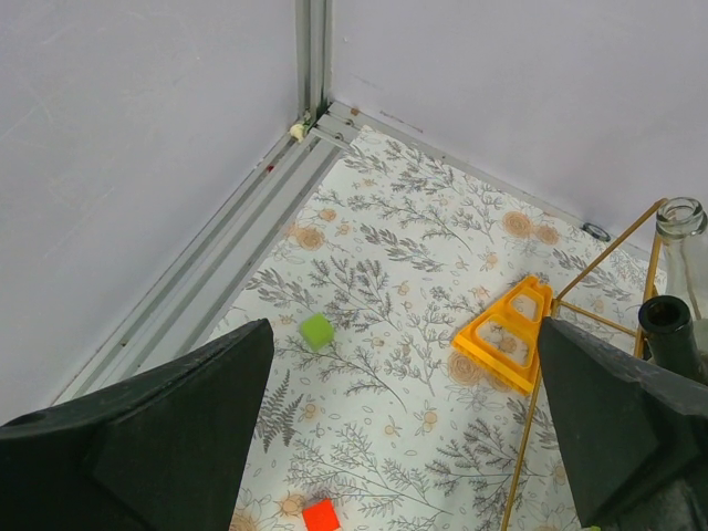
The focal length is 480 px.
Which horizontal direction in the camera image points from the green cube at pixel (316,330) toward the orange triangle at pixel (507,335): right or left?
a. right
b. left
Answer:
a
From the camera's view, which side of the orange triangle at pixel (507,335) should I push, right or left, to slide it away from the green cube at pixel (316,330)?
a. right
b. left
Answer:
b
